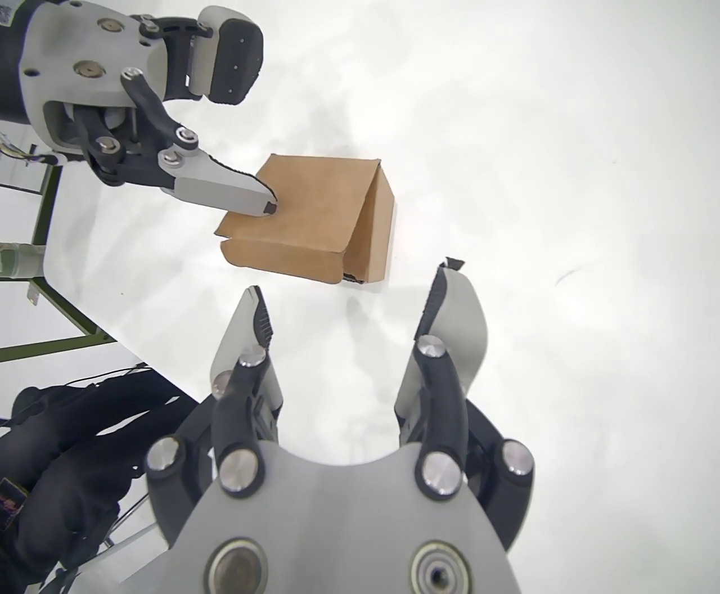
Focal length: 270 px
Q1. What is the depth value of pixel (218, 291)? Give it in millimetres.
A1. 316 millimeters.

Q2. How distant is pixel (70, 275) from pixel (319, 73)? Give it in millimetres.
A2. 459 millimeters.

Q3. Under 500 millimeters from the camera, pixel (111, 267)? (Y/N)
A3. Y.

